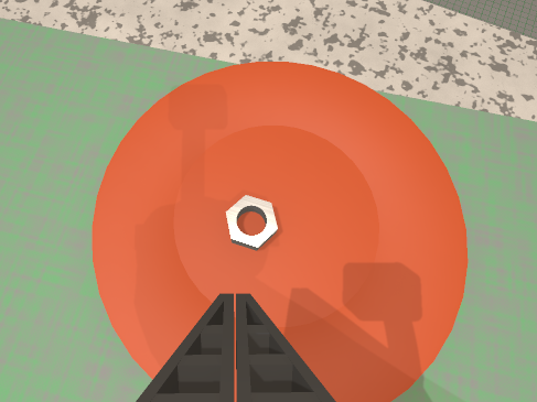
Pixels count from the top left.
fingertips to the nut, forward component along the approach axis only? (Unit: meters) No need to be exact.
about 0.13 meters
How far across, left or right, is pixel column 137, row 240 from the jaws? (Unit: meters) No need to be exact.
0.07 meters to the left
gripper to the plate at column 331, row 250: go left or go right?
right
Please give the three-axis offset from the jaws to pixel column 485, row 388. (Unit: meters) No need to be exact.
0.16 meters to the right, 0.11 meters down, 0.07 meters forward
